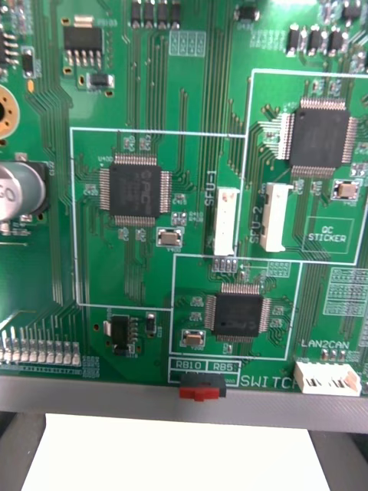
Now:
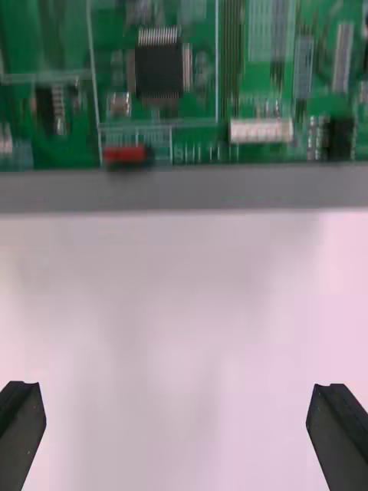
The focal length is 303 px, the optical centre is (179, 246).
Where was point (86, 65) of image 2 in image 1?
[165, 304]
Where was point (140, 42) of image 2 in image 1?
[223, 291]
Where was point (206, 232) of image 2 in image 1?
hidden
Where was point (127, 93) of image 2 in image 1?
[203, 330]
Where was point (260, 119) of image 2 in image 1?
[326, 360]
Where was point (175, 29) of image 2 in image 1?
[257, 286]
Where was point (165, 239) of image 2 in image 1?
hidden
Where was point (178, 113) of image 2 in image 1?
[250, 349]
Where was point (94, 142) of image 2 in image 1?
[164, 365]
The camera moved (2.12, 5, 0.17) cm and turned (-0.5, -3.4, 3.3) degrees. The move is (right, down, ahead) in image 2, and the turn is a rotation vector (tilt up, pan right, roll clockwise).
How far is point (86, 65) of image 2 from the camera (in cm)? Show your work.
Same point in image 1: (165, 304)
Lens distortion: small
Without the rotation = (165, 304) rotated by (0.5, 3.4, -3.3) degrees = (186, 301)
Parallax in y = 301 - 65 = 236 px
Pixels from centre = 301 - 246 = 55 px
Depth = (focal length * move down - pixels from centre * move ahead) / parallax = (303 * 5 - 55 * 0.17) / 236 = (1515 - 9.35) / 236 = 1505.65 / 236 = 6.4 cm
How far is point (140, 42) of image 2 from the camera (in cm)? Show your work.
Same point in image 1: (223, 291)
Lens distortion: small
Without the rotation = (223, 291) rotated by (0.5, 3.4, -3.3) degrees = (244, 286)
Parallax in y = 286 - 42 = 244 px
Pixels from centre = 286 - 246 = 40 px
Depth = (focal length * move down - pixels from centre * move ahead) / parallax = (303 * 5 - 40 * 0.17) / 244 = (1515 - 6.8) / 244 = 1508.2 / 244 = 6.2 cm
